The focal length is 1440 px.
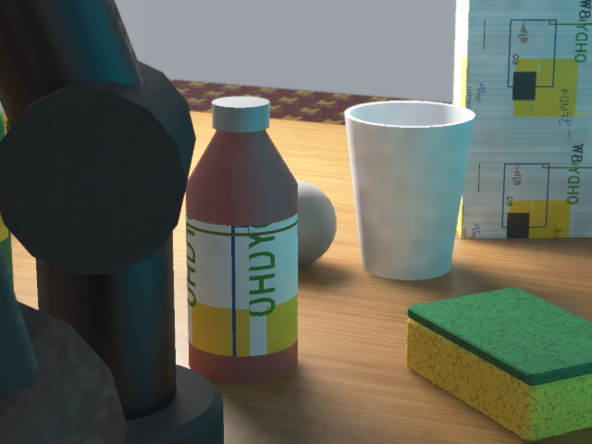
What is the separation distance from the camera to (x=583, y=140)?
1.00 metres

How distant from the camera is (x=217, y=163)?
2.431ft

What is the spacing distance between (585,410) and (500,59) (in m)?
0.35

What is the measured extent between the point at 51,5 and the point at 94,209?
0.08m

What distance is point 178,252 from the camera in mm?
987

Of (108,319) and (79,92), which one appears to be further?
(108,319)

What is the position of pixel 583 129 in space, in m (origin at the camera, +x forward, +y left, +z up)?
(0.996, -0.199, 0.064)

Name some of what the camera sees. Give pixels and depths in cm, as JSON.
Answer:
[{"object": "cup", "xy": [408, 184], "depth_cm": 90.3}, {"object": "bottle", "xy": [241, 251], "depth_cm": 74.1}]

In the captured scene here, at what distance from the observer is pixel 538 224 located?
1015 mm

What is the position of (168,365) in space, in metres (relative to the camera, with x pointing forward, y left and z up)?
(0.639, 0.056, -0.064)

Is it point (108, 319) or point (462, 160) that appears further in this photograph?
point (462, 160)

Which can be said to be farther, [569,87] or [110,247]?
[569,87]

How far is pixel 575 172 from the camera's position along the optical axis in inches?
39.56

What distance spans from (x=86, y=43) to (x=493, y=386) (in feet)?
0.87

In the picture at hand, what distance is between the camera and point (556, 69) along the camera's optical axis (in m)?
0.98

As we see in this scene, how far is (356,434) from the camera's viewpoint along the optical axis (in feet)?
2.29

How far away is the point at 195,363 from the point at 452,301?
14.3cm

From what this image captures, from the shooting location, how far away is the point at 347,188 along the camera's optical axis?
115.5 centimetres
